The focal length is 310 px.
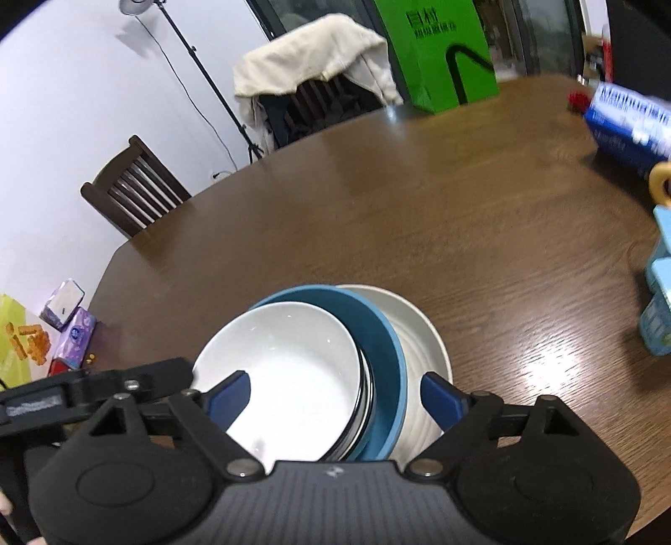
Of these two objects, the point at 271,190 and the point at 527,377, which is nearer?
the point at 527,377

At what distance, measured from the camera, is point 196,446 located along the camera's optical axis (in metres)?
0.06

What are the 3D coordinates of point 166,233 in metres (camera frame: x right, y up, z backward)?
(-0.403, 0.164, -0.650)

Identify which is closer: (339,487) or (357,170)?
(339,487)

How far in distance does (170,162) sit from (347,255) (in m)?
1.31

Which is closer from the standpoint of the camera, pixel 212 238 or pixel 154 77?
pixel 212 238

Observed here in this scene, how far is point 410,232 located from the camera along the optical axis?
0.35 m

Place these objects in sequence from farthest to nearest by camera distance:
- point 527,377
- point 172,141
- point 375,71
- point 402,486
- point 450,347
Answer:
point 172,141, point 375,71, point 450,347, point 527,377, point 402,486

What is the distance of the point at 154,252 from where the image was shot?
61.7cm

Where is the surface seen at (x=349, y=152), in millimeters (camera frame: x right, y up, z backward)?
(24, 271, -519)

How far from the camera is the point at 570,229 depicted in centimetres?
26.4

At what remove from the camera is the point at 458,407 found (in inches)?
3.80

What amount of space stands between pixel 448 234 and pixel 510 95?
459mm

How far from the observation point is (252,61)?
971 mm

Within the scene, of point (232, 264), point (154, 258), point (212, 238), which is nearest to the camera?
point (232, 264)

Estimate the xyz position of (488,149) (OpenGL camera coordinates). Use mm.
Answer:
(228, 231, -388)

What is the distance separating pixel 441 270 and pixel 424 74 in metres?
0.42

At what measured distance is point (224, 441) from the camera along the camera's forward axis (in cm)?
6.5

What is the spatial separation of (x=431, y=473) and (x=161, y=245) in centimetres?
72.3

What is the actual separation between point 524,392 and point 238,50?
77.18 inches

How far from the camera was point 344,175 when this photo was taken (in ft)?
1.56

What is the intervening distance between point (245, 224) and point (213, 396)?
449mm

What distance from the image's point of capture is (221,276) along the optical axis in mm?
444
